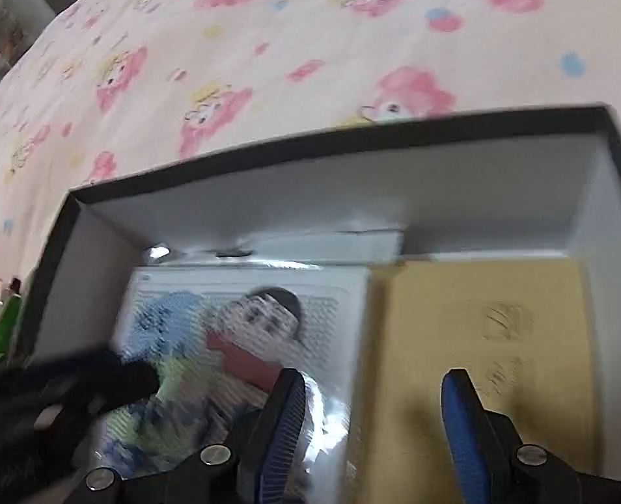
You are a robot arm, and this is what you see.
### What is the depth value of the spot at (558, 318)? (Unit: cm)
Roughly 16.0cm from the viewpoint.

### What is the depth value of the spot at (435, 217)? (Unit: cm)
18.9cm, roughly.

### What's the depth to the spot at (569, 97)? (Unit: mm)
199mm, roughly.

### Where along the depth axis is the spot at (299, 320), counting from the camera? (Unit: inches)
Its depth is about 7.6in.

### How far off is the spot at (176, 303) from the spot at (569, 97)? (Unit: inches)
approx 10.7in

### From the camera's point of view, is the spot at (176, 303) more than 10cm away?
yes

